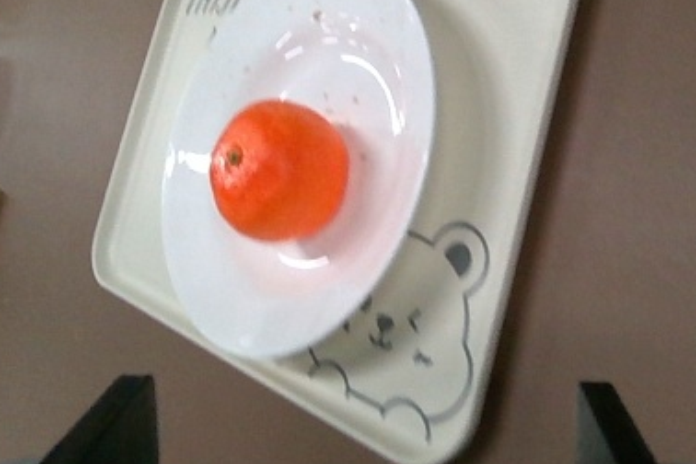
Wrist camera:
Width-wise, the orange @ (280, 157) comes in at 7.1 cm.
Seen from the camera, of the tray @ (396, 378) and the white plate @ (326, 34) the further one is the white plate.
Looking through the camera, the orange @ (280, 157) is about 36.1 cm away.
